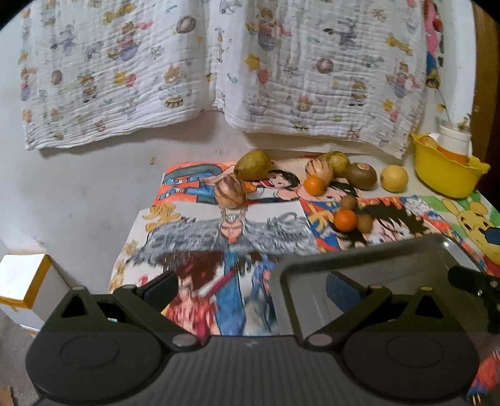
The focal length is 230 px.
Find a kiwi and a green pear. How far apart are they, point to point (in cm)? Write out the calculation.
Kiwi: pixel (361, 175), depth ≈ 38.9 cm
Green pear: pixel (252, 164), depth ≈ 40.8 cm
Offset in the image plane ≈ 20.1 cm
Depth offset = 40.8 - 38.9 = 1.9 cm
Total distance = √(offset in the image plane² + depth offset²) = √(20.1² + 1.9²) = 20.2 cm
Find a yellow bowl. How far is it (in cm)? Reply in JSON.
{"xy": [444, 175], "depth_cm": 35.7}
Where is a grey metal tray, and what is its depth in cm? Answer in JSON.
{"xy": [369, 259], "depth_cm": 26.0}
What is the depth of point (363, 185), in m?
0.399
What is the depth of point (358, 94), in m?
0.388
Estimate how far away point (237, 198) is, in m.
0.339
